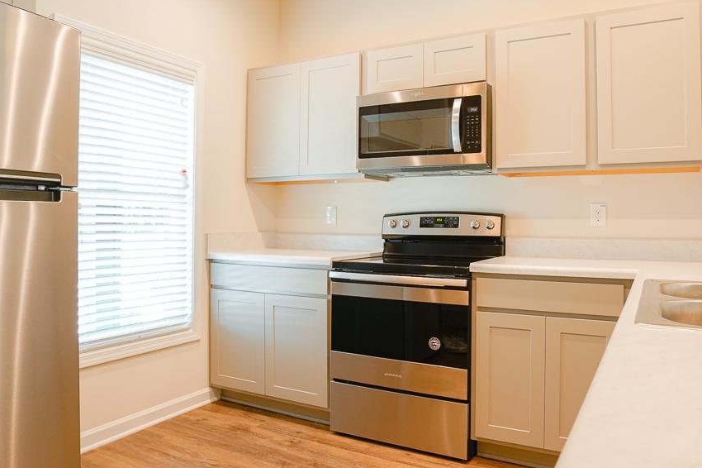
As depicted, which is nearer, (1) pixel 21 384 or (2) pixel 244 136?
(1) pixel 21 384

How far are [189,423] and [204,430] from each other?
0.48ft

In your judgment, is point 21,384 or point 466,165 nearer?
point 21,384

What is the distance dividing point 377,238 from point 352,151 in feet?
1.97

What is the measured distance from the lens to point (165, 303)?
10.2 ft

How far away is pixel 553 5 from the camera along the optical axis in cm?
285

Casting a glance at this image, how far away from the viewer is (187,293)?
10.6ft

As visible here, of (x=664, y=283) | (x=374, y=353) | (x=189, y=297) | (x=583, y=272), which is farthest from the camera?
(x=189, y=297)

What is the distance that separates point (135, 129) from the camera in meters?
2.90

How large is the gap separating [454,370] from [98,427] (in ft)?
5.74

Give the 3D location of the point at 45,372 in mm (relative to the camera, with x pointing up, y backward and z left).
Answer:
(-406, -1692, 896)

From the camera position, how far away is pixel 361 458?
2.54 m

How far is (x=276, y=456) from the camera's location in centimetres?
258

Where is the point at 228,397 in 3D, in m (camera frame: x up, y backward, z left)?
(-1.00, -3.40, 0.74)

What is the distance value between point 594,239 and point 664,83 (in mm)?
849

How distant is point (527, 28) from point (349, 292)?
1612 millimetres

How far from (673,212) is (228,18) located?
2876 millimetres

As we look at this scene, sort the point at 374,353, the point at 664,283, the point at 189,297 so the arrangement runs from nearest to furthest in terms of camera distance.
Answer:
the point at 664,283 < the point at 374,353 < the point at 189,297

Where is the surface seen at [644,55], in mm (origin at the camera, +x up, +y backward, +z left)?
(822, -2323, -1356)

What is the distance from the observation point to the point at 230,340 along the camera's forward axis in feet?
10.8

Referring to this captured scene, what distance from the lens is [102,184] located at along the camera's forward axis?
8.99ft

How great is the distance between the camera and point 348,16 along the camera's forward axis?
11.7ft

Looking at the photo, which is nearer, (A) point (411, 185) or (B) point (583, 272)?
(B) point (583, 272)
